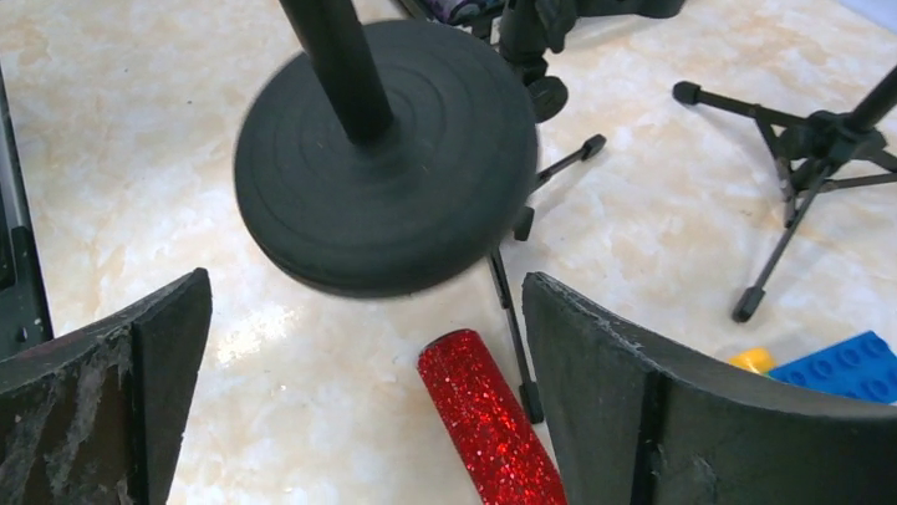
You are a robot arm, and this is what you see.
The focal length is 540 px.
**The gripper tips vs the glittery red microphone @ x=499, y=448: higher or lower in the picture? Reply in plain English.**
The gripper tips are higher in the picture.

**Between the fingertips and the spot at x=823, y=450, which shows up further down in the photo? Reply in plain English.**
In the photo, the spot at x=823, y=450 appears further down.

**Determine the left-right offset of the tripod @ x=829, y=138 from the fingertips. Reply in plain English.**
To be in line with the tripod @ x=829, y=138, the fingertips should slide 27.3 cm to the right.

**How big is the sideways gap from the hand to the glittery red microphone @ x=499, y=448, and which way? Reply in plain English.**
Laterally, the glittery red microphone @ x=499, y=448 lies away from the gripper tips by 6.1 cm to the right.

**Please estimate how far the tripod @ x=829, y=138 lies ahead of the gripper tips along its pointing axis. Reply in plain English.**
The along-axis distance from the fingertips to the tripod @ x=829, y=138 works out to 15.7 cm.

